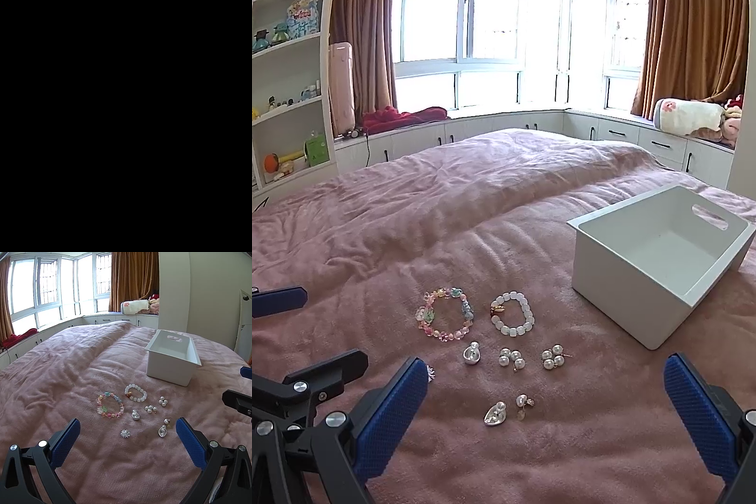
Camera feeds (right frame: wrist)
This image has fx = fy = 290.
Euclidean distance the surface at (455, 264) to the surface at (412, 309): 9.8 cm
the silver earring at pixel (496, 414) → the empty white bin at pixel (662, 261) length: 36.1 cm
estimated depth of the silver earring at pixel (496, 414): 26.3 cm
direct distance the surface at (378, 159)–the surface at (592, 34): 235.6 cm
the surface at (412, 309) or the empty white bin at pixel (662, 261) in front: the surface at (412, 309)
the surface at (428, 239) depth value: 49.5 cm
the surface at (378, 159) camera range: 151.0 cm
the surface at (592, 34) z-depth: 222.3 cm
